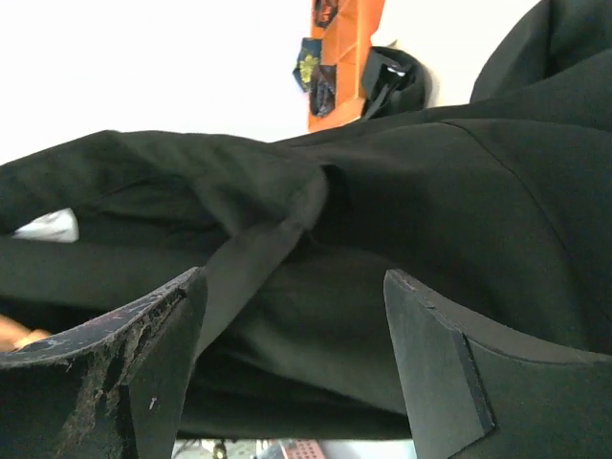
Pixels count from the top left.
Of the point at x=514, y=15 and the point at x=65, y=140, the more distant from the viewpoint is the point at x=65, y=140.
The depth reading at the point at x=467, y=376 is 78 mm.
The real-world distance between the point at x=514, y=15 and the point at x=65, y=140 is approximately 712 mm.
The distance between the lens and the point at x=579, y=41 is 264 mm.
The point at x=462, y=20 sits 416 mm from the camera.
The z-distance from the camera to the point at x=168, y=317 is 107 mm.
